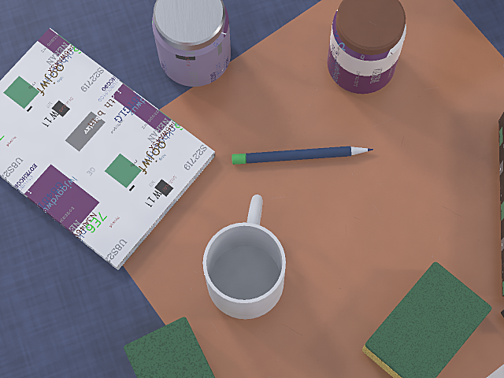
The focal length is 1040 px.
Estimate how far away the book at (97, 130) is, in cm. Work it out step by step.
True span ≈ 15.0 cm
Edge pixels: (37, 206), (130, 89)
Apparent span = √((130 − 37)² + (206 − 89)²) = 149 px
Depth = focal length × true span / apparent span = 1040 × 15.0 / 149 = 104.7 cm
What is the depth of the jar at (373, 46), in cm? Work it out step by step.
True span ≈ 6.8 cm
Edge pixels: (329, 40), (400, 50)
Apparent span = √((400 − 329)² + (50 − 40)²) = 72 px
Depth = focal length × true span / apparent span = 1040 × 6.8 / 72 = 98.2 cm
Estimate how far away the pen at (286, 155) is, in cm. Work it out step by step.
True span ≈ 13.9 cm
Edge pixels: (232, 159), (372, 149)
Apparent span = √((372 − 232)² + (159 − 149)²) = 140 px
Depth = focal length × true span / apparent span = 1040 × 13.9 / 140 = 103.3 cm
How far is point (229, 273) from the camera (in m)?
1.001
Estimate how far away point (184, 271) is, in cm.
100.6
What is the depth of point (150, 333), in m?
0.950
